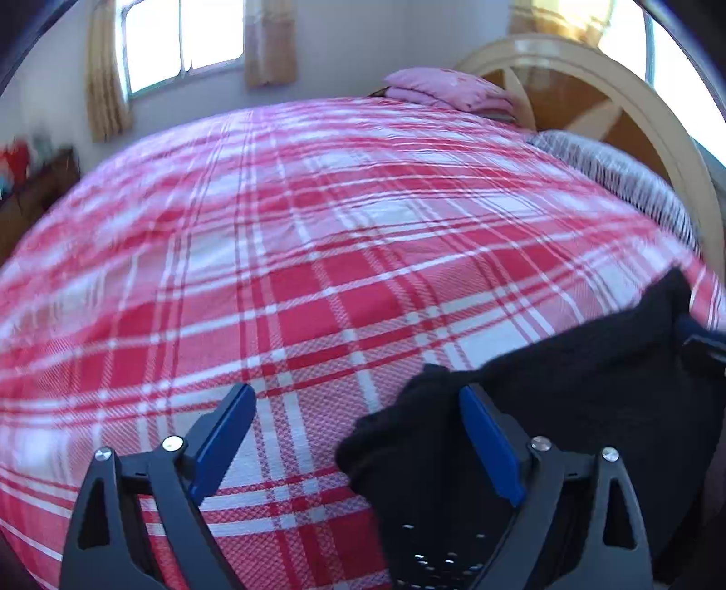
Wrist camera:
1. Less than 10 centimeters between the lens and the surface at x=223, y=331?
no
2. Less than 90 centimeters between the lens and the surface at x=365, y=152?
yes
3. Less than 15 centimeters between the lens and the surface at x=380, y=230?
no
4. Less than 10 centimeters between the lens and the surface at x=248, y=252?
no
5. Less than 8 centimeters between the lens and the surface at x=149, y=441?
no
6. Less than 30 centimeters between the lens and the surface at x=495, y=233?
yes
